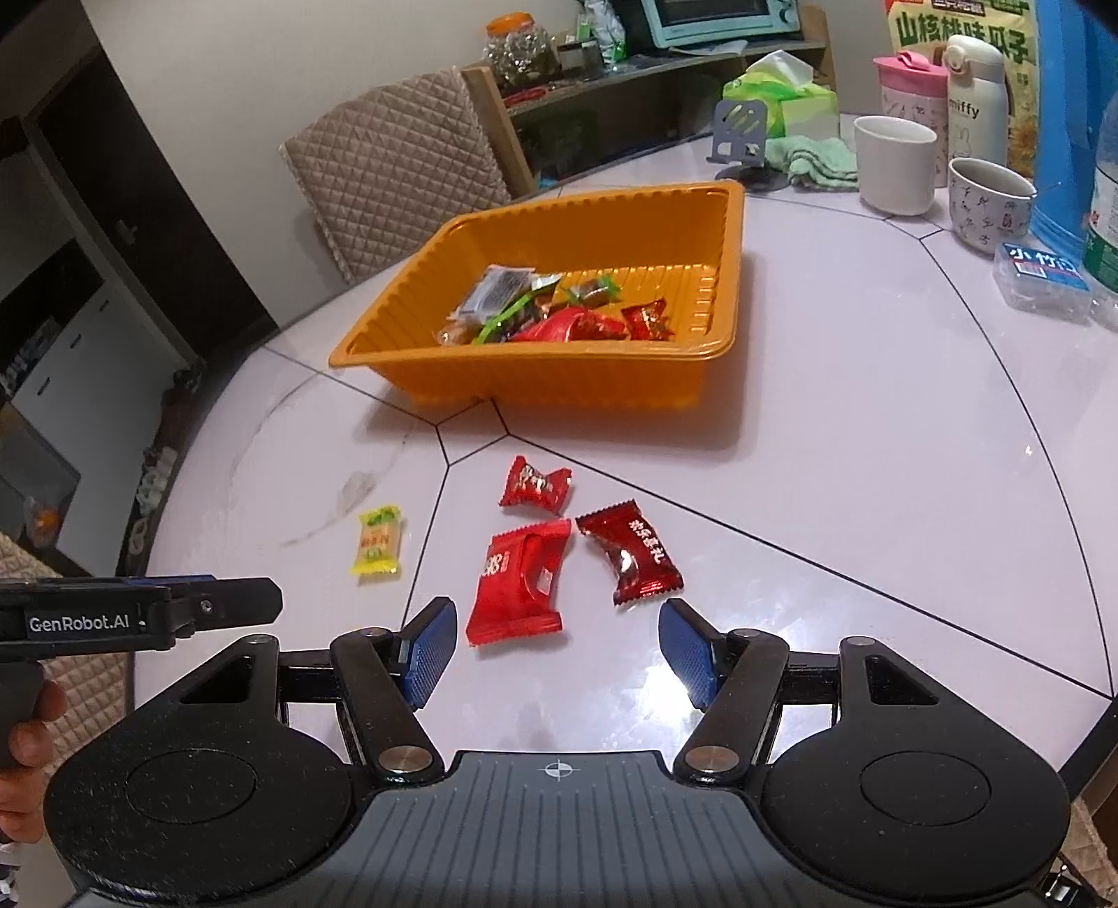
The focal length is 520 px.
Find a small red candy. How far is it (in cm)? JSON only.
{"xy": [534, 482], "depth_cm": 28.1}
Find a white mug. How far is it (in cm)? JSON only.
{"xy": [894, 163], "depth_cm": 32.5}
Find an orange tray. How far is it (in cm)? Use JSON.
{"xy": [551, 390], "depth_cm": 32.7}
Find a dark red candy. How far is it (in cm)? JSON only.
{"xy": [629, 551], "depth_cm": 24.7}
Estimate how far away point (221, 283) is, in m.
2.317
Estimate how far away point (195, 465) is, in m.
0.466
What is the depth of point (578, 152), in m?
1.232
